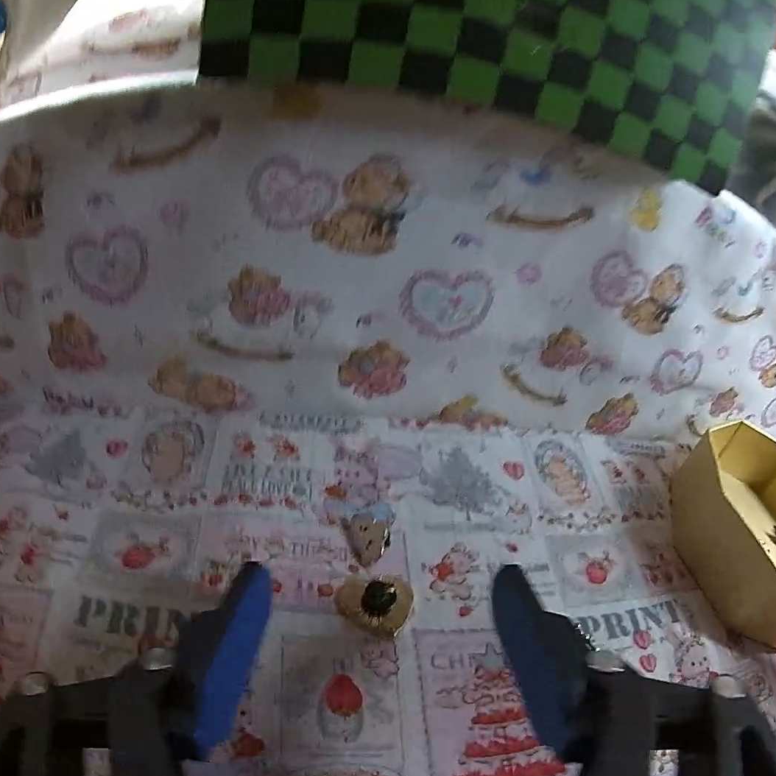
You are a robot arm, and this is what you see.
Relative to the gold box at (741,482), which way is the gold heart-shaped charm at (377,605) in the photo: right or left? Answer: left
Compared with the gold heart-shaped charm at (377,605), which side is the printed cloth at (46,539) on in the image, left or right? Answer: left
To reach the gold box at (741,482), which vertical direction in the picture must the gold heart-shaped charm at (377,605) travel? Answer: up
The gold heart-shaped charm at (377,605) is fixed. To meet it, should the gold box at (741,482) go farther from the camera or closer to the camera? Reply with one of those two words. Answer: closer
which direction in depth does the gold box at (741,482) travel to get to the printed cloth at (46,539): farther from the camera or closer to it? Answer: closer
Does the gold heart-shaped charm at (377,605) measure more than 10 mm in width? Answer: yes
